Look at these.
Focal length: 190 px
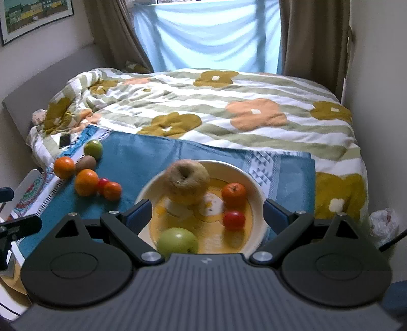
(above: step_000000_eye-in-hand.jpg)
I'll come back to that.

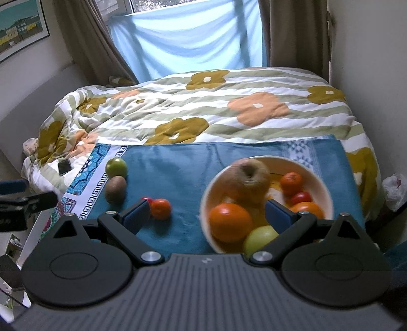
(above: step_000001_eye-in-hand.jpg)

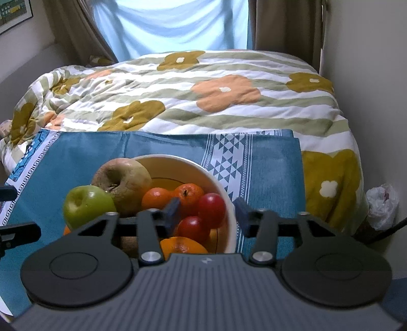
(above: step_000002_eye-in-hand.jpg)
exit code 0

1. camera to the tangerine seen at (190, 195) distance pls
About 20.1 cm from the camera.
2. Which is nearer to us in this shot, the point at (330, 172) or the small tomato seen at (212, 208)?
The small tomato seen at (212, 208), I think.
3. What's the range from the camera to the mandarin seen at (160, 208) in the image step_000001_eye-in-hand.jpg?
Roughly 30.1 cm from the viewpoint.
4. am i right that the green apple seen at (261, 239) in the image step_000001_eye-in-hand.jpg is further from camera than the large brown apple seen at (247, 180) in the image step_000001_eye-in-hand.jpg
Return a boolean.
false
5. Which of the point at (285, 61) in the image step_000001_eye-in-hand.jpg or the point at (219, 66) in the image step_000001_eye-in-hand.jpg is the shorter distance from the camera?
I'd say the point at (285, 61) in the image step_000001_eye-in-hand.jpg.
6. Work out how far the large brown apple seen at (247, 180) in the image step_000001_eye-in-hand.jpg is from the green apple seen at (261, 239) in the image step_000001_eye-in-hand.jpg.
roughly 8.7 cm
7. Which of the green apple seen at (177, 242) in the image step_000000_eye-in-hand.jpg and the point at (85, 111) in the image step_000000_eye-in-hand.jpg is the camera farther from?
It's the point at (85, 111) in the image step_000000_eye-in-hand.jpg.
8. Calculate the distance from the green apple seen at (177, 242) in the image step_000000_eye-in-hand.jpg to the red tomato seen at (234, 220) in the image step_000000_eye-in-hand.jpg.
~8.8 cm
